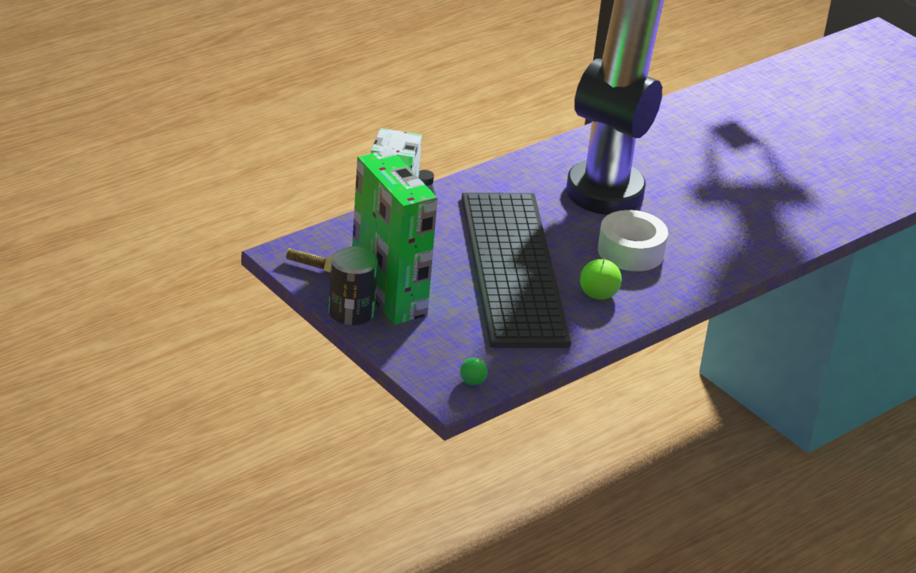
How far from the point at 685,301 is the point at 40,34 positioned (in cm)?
262.3

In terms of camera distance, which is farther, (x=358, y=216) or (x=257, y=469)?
(x=257, y=469)

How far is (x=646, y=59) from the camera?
11.238ft

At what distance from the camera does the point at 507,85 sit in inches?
211.11

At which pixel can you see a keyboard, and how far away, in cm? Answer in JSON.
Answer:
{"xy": [514, 271], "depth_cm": 335.8}

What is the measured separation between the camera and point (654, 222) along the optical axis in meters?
3.456

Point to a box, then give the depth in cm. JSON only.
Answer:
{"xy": [396, 233], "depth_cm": 315.2}

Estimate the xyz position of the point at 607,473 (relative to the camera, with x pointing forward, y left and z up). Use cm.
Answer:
(410.6, -30.6, -38.2)

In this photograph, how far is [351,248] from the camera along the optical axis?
3.212 metres

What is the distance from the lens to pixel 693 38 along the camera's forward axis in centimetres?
565.9

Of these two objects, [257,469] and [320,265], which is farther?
[257,469]

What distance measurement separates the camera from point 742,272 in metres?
3.439

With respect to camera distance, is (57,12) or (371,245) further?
(57,12)

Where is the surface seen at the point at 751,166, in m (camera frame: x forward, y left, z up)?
(3.723, -0.543, 0.222)

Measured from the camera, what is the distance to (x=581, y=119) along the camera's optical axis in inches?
206.67

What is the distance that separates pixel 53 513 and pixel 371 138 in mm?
1559

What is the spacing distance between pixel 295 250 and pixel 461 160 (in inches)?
68.25

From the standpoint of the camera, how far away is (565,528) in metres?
3.961

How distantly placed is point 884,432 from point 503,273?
1295mm
